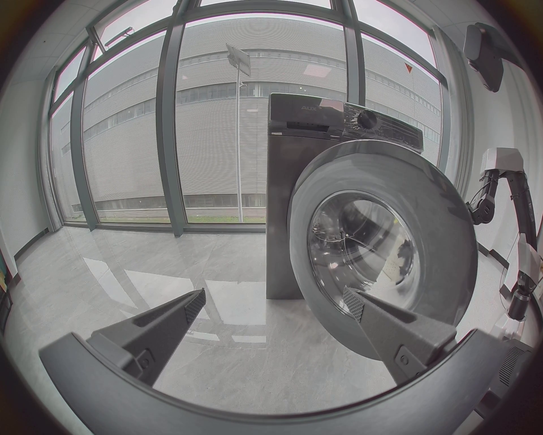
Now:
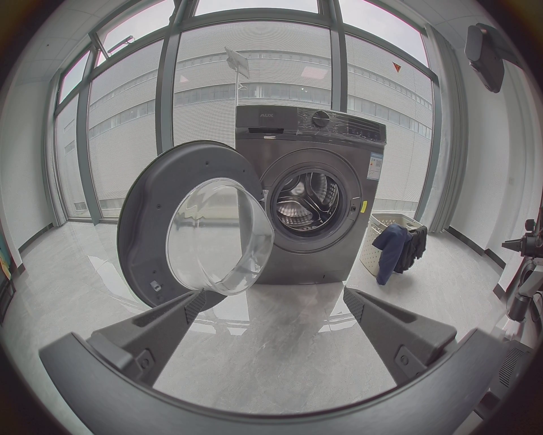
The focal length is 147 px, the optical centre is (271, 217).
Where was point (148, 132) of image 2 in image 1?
[147, 129]
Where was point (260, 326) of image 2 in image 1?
[291, 348]
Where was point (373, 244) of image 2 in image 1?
[398, 251]
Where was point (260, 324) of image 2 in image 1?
[290, 346]
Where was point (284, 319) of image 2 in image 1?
[314, 337]
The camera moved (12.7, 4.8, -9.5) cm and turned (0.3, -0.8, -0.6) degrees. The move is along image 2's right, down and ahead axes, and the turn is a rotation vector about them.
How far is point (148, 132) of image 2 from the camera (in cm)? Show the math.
Same point in image 1: (147, 129)
Lens distortion: too large to triangulate
Depth by eye ≈ 102.0 cm
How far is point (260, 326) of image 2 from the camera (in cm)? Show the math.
Same point in image 1: (291, 348)
Lens distortion: too large to triangulate
Depth by eye ≈ 55.2 cm
